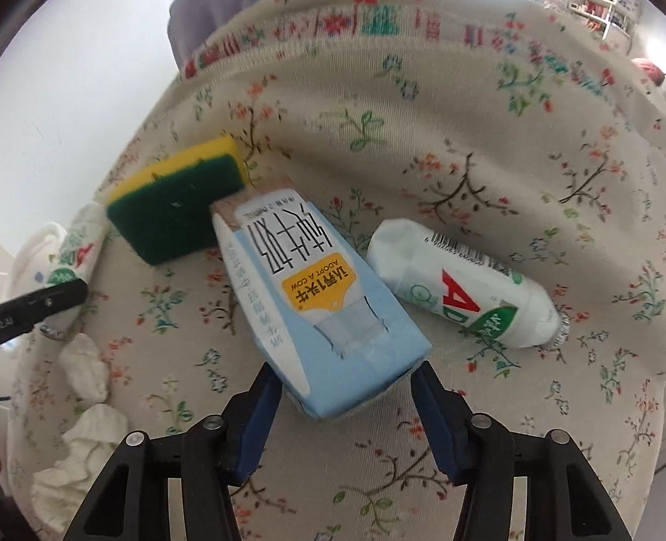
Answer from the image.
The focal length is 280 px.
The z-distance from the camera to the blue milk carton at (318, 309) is 99 millimeters.
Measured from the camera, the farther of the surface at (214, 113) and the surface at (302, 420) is the surface at (214, 113).
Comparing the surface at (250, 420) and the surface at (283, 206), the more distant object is the surface at (283, 206).
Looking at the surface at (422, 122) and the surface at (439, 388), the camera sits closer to the surface at (439, 388).
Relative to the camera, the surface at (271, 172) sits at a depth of 171 millimeters.
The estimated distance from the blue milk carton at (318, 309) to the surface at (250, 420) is 45 millimeters.
